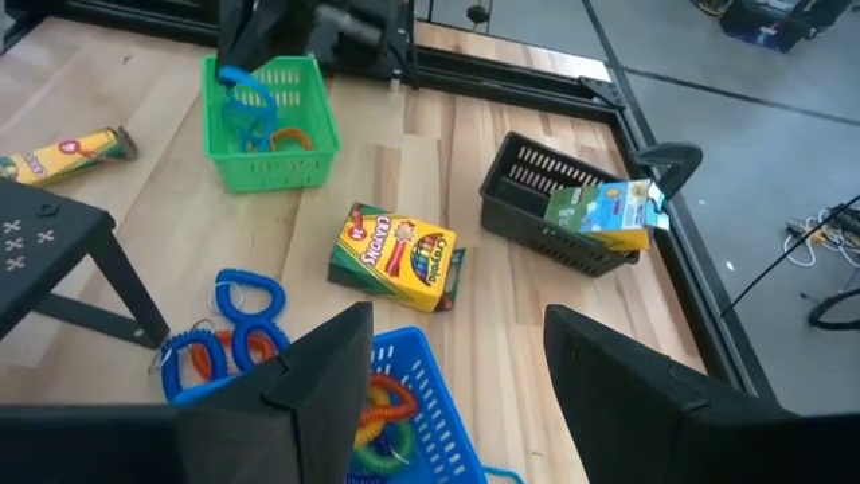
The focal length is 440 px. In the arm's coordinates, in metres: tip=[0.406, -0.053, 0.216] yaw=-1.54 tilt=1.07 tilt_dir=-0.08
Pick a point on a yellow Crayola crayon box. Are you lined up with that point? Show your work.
Yellow Crayola crayon box: pixel (395, 260)
Where the gripper would land, going straight down: below the picture
Error right in the picture ≈ 0.002 m
Error up in the picture ≈ 0.170 m
Picture right, in the arm's axes = (cos(yaw), sin(yaw)) = (cos(-1.54), sin(-1.54)) = (0.031, -1.000)
Picture up, in the arm's axes = (-sin(yaw), cos(yaw)) = (1.000, 0.031)
Move = error right · picture right + error up · picture up = 0.002 · (0.031, -1.000) + 0.170 · (1.000, 0.031) = (0.170, 0.003) m
New position = tip + move = (0.406, -0.053) + (0.170, 0.003) = (0.576, -0.050) m
Length of the move = √(0.170² + 0.003²) = 0.170 m
Lined up (within 0.02 m)? 0.170 ≥ 0.02, so no
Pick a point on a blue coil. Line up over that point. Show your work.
Blue coil: pixel (231, 276)
Where the gripper would land, going straight down: below the picture
Error right in the picture ≈ -0.125 m
Error up in the picture ≈ 0.146 m
Picture right, in the arm's axes = (cos(yaw), sin(yaw)) = (cos(-1.54), sin(-1.54)) = (0.031, -1.000)
Picture up, in the arm's axes = (-sin(yaw), cos(yaw)) = (1.000, 0.031)
Move = error right · picture right + error up · picture up = -0.125 · (0.031, -1.000) + 0.146 · (1.000, 0.031) = (0.142, 0.130) m
New position = tip + move = (0.406, -0.053) + (0.142, 0.130) = (0.548, 0.077) m
Length of the move = √(0.142² + 0.130²) = 0.193 m
Lined up before the move (within 0.02 m)? 0.193 ≥ 0.02, so no
